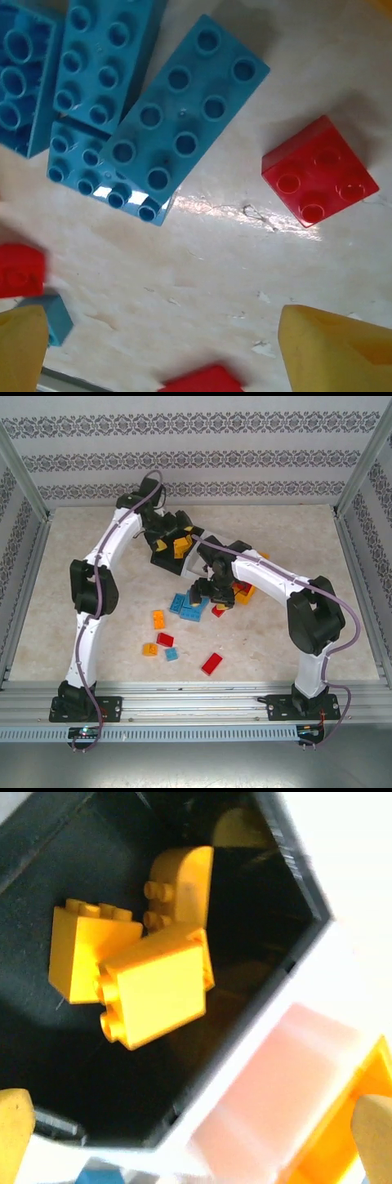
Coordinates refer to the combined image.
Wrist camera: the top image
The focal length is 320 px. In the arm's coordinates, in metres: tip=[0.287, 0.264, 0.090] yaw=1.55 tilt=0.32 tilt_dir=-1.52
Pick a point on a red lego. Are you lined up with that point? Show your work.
Red lego: at (321, 170)
Spot straight below the gripper: (211, 199)
Offset right in the picture ≈ 0.043 m
Offset up in the picture ≈ 0.028 m
Picture right, in the arm's axes = (cos(yaw), sin(yaw)) = (cos(1.55), sin(1.55)) = (0.021, 1.000)
Picture up, in the arm's axes = (-sin(yaw), cos(yaw)) = (-1.000, 0.021)
Move = offset right * picture right + offset up * picture up = 0.043 * (0.021, 1.000) + 0.028 * (-1.000, 0.021) = (-0.027, 0.044) m
New position = tip + move = (0.287, 0.264) + (-0.027, 0.044) = (0.260, 0.308) m
Distance to move = sqrt((-0.027)^2 + 0.044^2) = 0.052 m
Lined up (within 0.02 m)? 0.052 >= 0.02, so no
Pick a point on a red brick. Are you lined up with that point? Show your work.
Red brick: at (205, 379)
Spot straight below the gripper: (211, 199)
Offset right in the picture ≈ 0.007 m
Offset up in the picture ≈ -0.132 m
Picture right, in the arm's axes = (cos(yaw), sin(yaw)) = (cos(1.55), sin(1.55)) = (0.021, 1.000)
Picture up, in the arm's axes = (-sin(yaw), cos(yaw)) = (-1.000, 0.021)
Move = offset right * picture right + offset up * picture up = 0.007 * (0.021, 1.000) + (-0.132) * (-1.000, 0.021) = (0.132, 0.004) m
New position = tip + move = (0.287, 0.264) + (0.132, 0.004) = (0.419, 0.268) m
Distance to move = sqrt(0.132^2 + 0.004^2) = 0.132 m
Lined up (within 0.02 m)? 0.132 >= 0.02, so no
